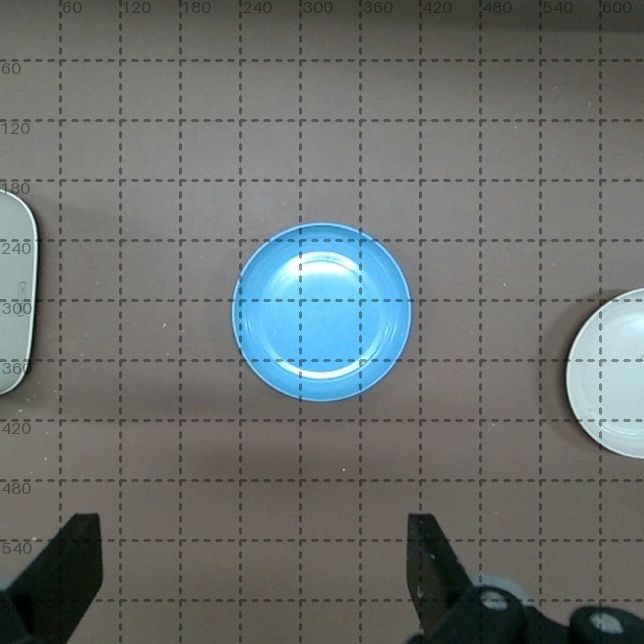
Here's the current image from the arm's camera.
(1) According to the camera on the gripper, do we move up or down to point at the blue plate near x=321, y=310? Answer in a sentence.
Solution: It has to go up to point at the blue plate near x=321, y=310.
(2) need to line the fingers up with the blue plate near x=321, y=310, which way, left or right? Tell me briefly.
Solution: My answer: right.
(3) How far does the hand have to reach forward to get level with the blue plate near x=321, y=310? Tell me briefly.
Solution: 17.1 in in the pointing direction.
